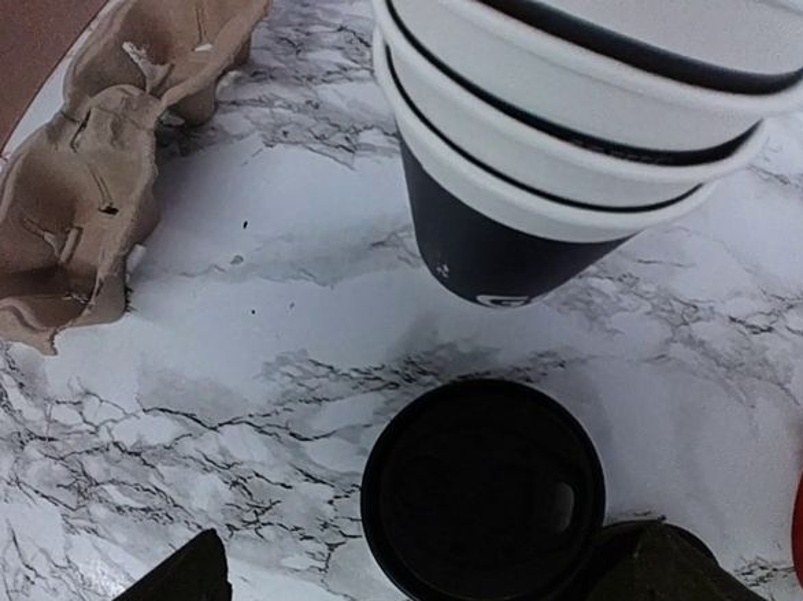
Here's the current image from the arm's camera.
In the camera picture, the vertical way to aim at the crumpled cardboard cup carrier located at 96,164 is up.
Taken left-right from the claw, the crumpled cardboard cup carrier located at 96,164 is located 5.8 inches to the left.
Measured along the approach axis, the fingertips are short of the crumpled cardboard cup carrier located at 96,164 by 4.8 inches.
